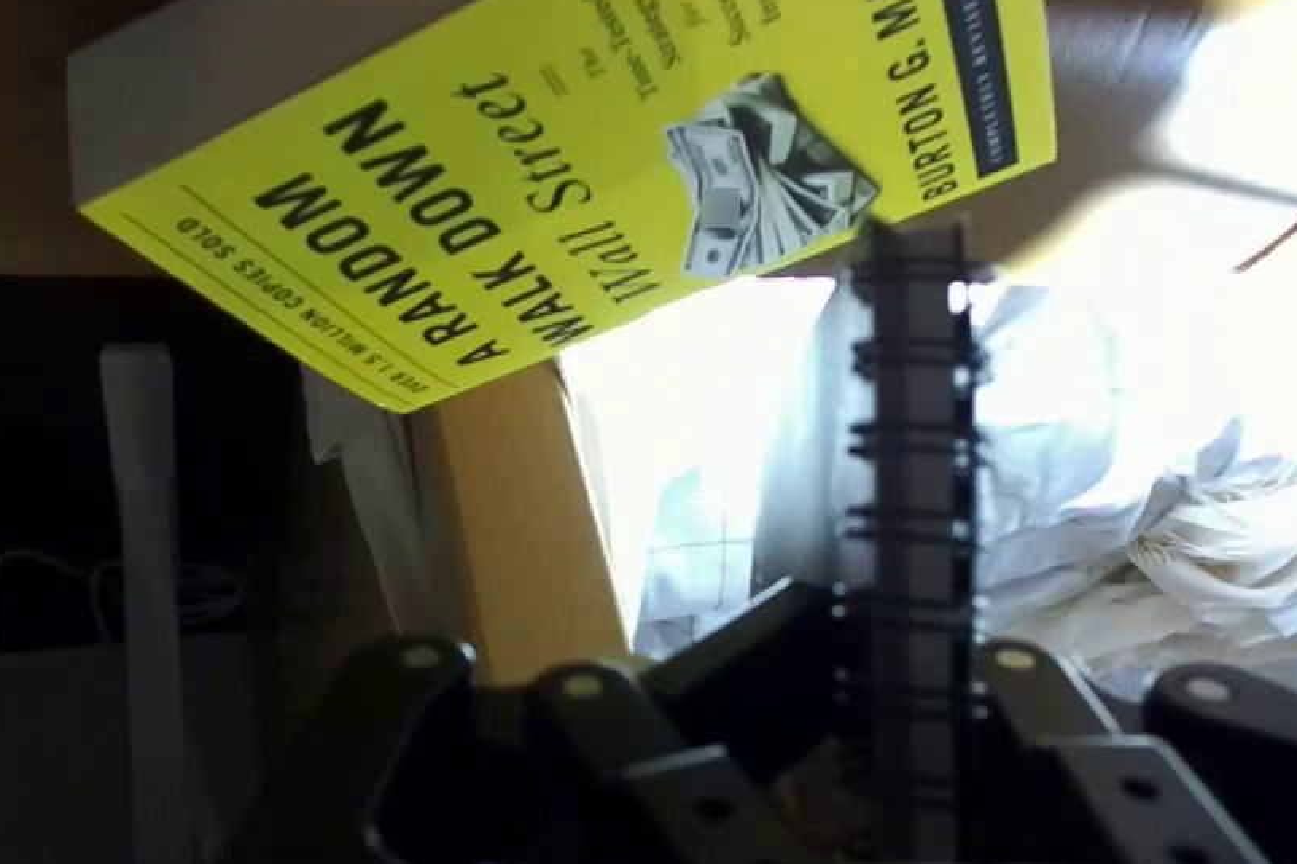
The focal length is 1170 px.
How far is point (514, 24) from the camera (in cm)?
23.5
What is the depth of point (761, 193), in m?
0.30
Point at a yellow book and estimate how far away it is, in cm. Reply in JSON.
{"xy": [447, 190], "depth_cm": 27.2}
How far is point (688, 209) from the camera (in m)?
0.30
